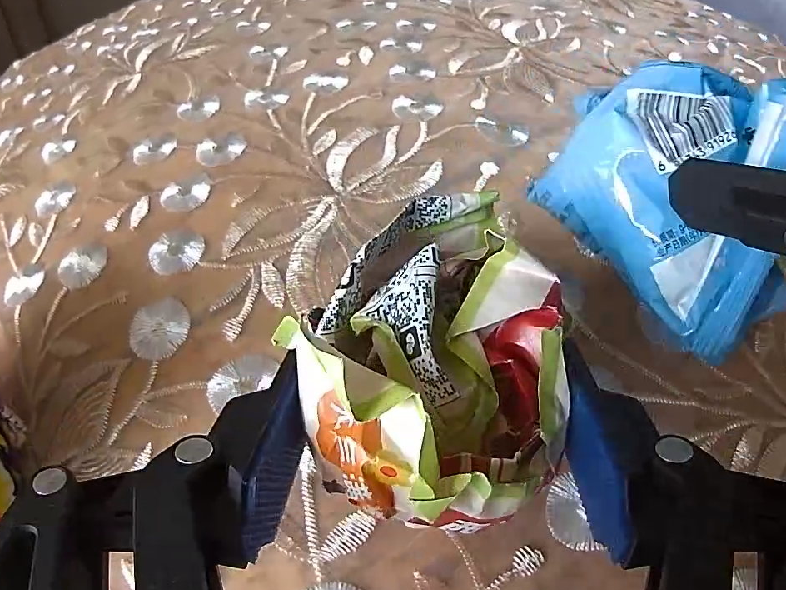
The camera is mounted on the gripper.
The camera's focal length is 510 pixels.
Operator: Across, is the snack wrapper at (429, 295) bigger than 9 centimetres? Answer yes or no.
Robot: no
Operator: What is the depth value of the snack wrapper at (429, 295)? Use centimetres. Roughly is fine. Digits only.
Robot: 10
